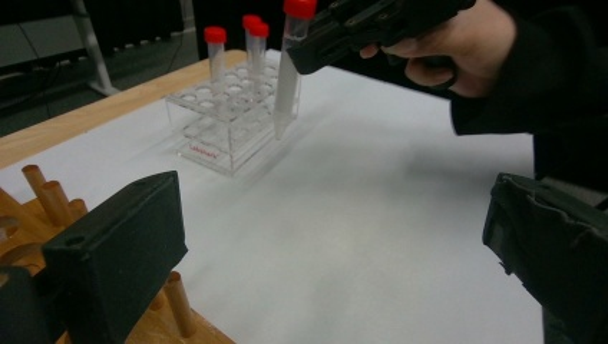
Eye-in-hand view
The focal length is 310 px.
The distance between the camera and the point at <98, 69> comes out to 1568 mm.
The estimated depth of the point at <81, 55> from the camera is 1920 mm.
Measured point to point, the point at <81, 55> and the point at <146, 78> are 471 mm apart.
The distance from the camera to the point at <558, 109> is 270 mm.
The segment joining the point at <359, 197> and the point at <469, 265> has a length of 120 mm.
